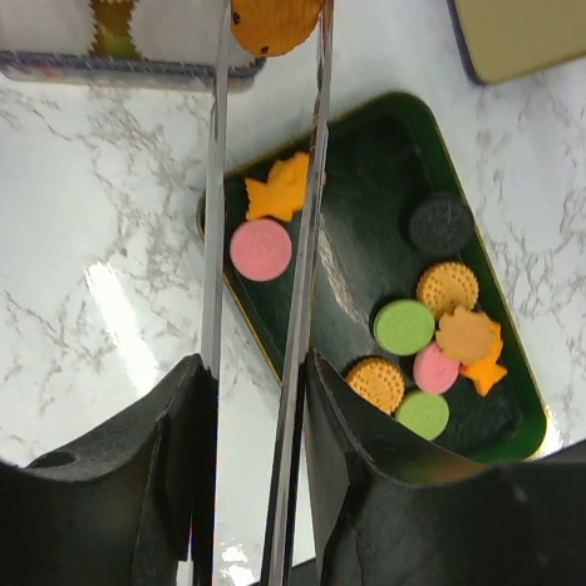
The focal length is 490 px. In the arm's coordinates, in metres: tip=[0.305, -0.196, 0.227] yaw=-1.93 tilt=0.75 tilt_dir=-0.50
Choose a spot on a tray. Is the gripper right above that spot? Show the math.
Tray: pixel (388, 156)
Where the gripper would land: (217, 287)
Gap right in the image ≈ 0.126 m
Gap up in the image ≈ 0.094 m
Image right, in the arm's axes = (cos(yaw), sin(yaw)) = (cos(-1.93), sin(-1.93)) = (-0.352, -0.936)
Image up, in the arm's axes = (-sin(yaw), cos(yaw)) = (0.936, -0.352)
Move = gap right × image right + gap up × image up = 0.126 × (-0.352, -0.936) + 0.094 × (0.936, -0.352) = (0.044, -0.151) m
New position = tip + move = (0.305, -0.196) + (0.044, -0.151) = (0.349, -0.347) m
Length of the move = √(0.044² + (-0.151)²) = 0.157 m
Lined up (within 0.02 m)? 0.157 ≥ 0.02, so no
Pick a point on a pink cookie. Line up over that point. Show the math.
Pink cookie: pixel (434, 370)
Where the gripper would land: (217, 287)
Gap right in the image ≈ 0.165 m
Gap up in the image ≈ -0.067 m
Image right, in the arm's axes = (cos(yaw), sin(yaw)) = (cos(-1.93), sin(-1.93)) = (-0.352, -0.936)
Image up, in the arm's axes = (-sin(yaw), cos(yaw)) = (0.936, -0.352)
Move = gap right × image right + gap up × image up = 0.165 × (-0.352, -0.936) + (-0.067) × (0.936, -0.352) = (-0.121, -0.131) m
New position = tip + move = (0.305, -0.196) + (-0.121, -0.131) = (0.184, -0.327) m
Length of the move = √((-0.121)² + (-0.131)²) = 0.178 m
Lined up before moving (within 0.02 m)? 0.178 ≥ 0.02, so no
